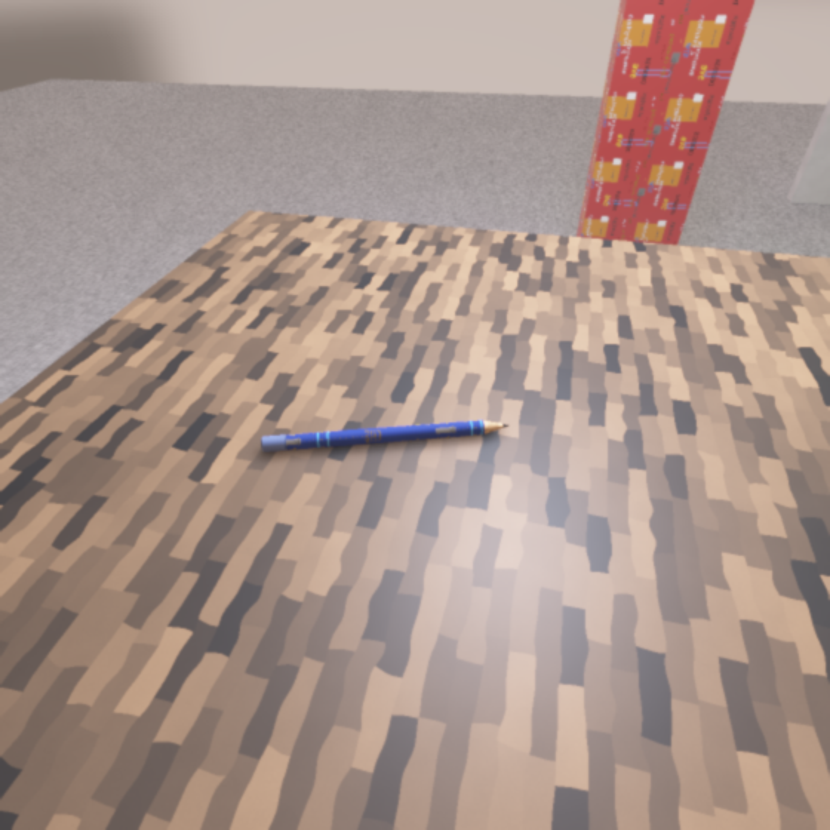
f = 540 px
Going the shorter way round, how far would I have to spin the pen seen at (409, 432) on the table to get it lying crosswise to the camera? 6°
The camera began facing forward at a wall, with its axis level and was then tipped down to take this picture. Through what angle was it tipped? 41°
